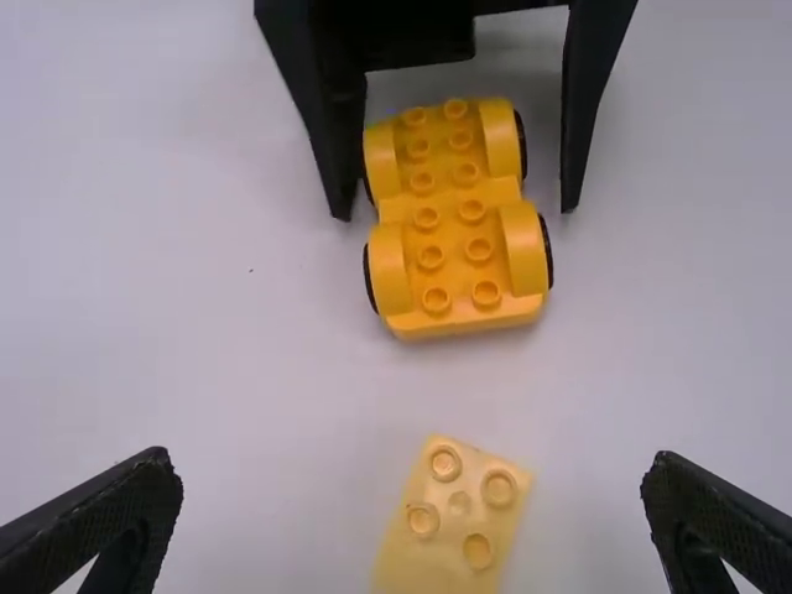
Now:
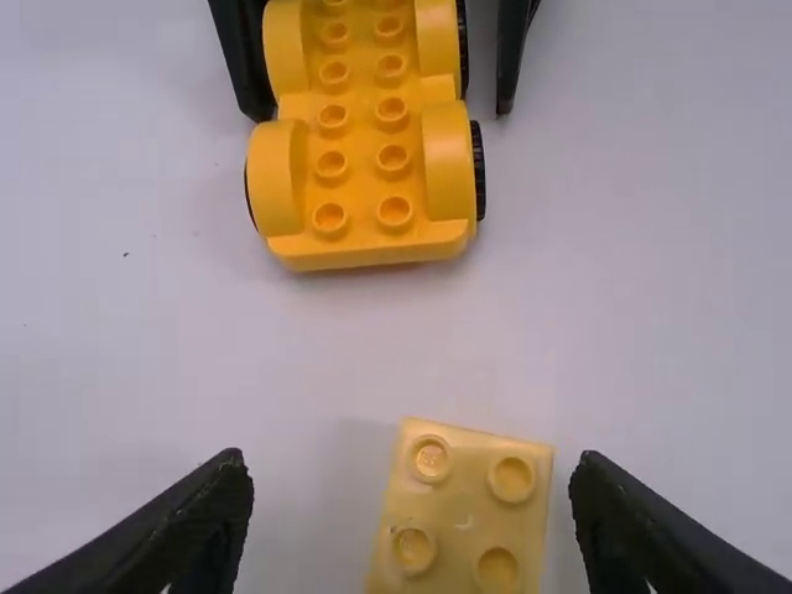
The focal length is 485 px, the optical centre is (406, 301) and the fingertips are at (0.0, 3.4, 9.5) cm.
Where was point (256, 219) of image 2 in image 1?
[377, 302]
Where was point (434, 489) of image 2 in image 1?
[442, 485]
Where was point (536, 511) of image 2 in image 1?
[513, 514]
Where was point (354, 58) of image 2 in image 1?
[436, 167]
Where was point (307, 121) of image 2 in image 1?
[405, 221]
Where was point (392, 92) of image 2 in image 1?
[470, 193]
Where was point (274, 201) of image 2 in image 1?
[393, 288]
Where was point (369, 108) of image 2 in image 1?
[454, 208]
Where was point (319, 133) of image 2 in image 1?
[417, 230]
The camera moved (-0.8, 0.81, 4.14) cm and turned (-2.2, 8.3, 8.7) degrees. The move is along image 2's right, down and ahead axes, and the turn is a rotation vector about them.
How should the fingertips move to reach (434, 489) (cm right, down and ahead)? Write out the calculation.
Same point in image 1: (442, 485)
Lens distortion: small
Corrected for the turn = (442, 485) rotated by (2.2, -8.3, -8.7) degrees = (397, 461)
Disparity in x = 397 - 434 = -37 px
Pixels from centre = 397 - 406 = -9 px
Depth = (focal length × move right - pixels from centre × move ahead) / disparity = (485 × (-0.8) - (-9) × 4.14) / (-37) = (-388 - (-37.26)) / (-37) = -350.74 / (-37) = 9.5 cm
Right of the camera = (x - centre x) × depth / focal length = (434 - 406) × 9.5 / 485 = 0.5 cm
Down from the camera = (y - centre y) × depth / focal length = (489 - 301) × 9.5 / 485 = 3.7 cm
From the fingertips = (right, down, depth) - fingertips = (0.5, 3.7, 9.5) - (0.0, 3.4, 9.5) = (0.5, 0.3, 0.0) cm
Is that point where the fingertips would close? yes
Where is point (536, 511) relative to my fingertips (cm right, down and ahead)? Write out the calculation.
Same point in image 1: (513, 514)
Lens distortion: small
Corrected for the turn = (513, 514) rotated by (2.2, -8.3, -8.7) degrees = (468, 475)
Disparity in x = 468 - 536 = -68 px
Pixels from centre = 468 - 406 = 62 px
Depth = (focal length × move right - pixels from centre × move ahead) / disparity = (485 × (-0.8) - 62 × 4.14) / (-68) = (-388 - 256.68) / (-68) = -644.68 / (-68) = 9.5 cm
Right of the camera = (x - centre x) × depth / focal length = (536 - 406) × 9.5 / 485 = 2.5 cm
Down from the camera = (y - centre y) × depth / focal length = (511 - 301) × 9.5 / 485 = 4.1 cm
From the fingertips = (right, down, depth) - fingertips = (2.5, 4.1, 9.5) - (0.0, 3.4, 9.5) = (2.5, 0.7, 0.0) cm
Is that point where the fingertips would close? maybe
